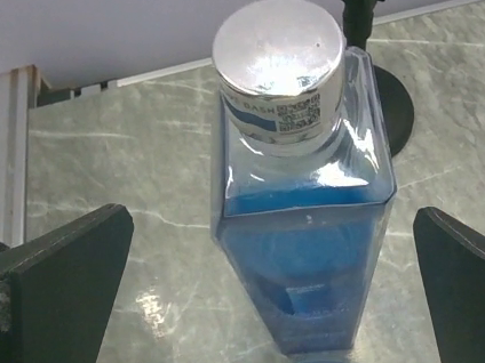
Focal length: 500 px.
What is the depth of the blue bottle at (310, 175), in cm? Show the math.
Actual size ≈ 5.3 cm
Opposite edges: (213, 175), (392, 175)
Size in the image = 392 - 213 = 179 px
Depth = focal length × actual size / size in the image = 500 × 5.3 / 179 = 14.8 cm
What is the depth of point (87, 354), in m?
0.122
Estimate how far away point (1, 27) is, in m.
0.484
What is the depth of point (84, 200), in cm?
45.9
